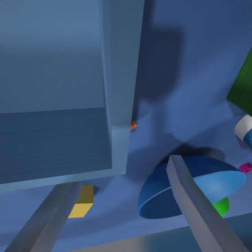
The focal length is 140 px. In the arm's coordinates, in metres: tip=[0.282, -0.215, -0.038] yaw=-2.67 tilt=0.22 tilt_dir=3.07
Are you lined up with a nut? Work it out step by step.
Nut: pixel (246, 168)
Spot straight below the gripper: (120, 131)
Offset right in the picture ≈ 0.230 m
Offset up in the picture ≈ -0.125 m
Picture right, in the arm's axes = (cos(yaw), sin(yaw)) = (cos(-2.67), sin(-2.67)) = (-0.891, -0.454)
Picture up, in the arm's axes = (-sin(yaw), cos(yaw)) = (0.454, -0.891)
Move = offset right × picture right + offset up × picture up = 0.230 × (-0.891, -0.454) + (-0.125) × (0.454, -0.891) = (-0.262, 0.007) m
New position = tip + move = (0.282, -0.215) + (-0.262, 0.007) = (0.020, -0.208) m
Length of the move = √((-0.262)² + 0.007²) = 0.262 m
Lined up (within 0.02 m)? 0.262 ≥ 0.02, so no
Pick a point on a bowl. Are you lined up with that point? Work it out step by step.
Bowl: pixel (207, 184)
Spot straight below the gripper: (120, 131)
Offset right in the picture ≈ 0.140 m
Offset up in the picture ≈ -0.123 m
Picture right, in the arm's axes = (cos(yaw), sin(yaw)) = (cos(-2.67), sin(-2.67)) = (-0.891, -0.454)
Picture up, in the arm's axes = (-sin(yaw), cos(yaw)) = (0.454, -0.891)
Move = offset right × picture right + offset up × picture up = 0.140 × (-0.891, -0.454) + (-0.123) × (0.454, -0.891) = (-0.181, 0.046) m
New position = tip + move = (0.282, -0.215) + (-0.181, 0.046) = (0.101, -0.169) m
Length of the move = √((-0.181)² + 0.046²) = 0.187 m
Lined up (within 0.02 m)? 0.187 ≥ 0.02, so no
